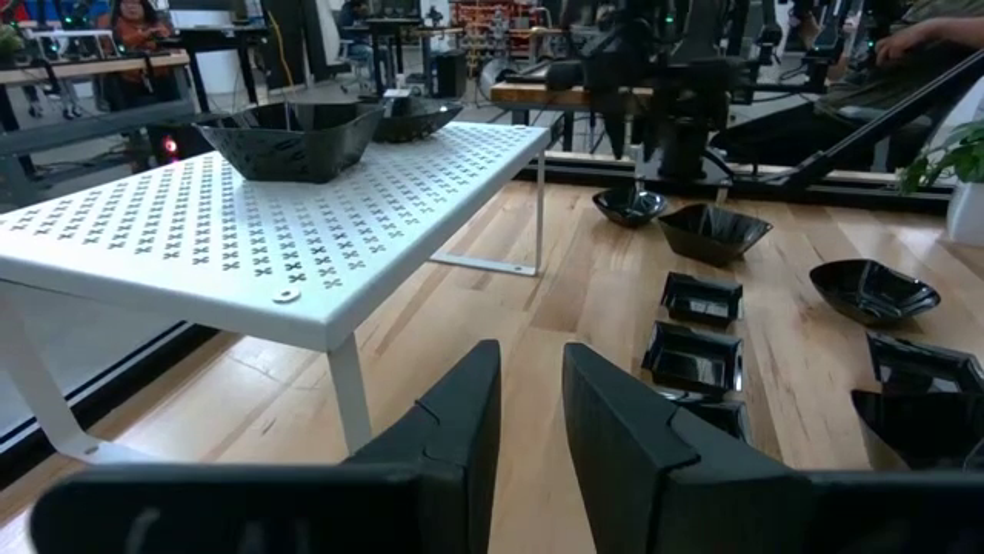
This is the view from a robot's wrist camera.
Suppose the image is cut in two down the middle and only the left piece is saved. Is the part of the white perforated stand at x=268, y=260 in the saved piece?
Yes.
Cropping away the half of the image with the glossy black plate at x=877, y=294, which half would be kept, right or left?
Left.
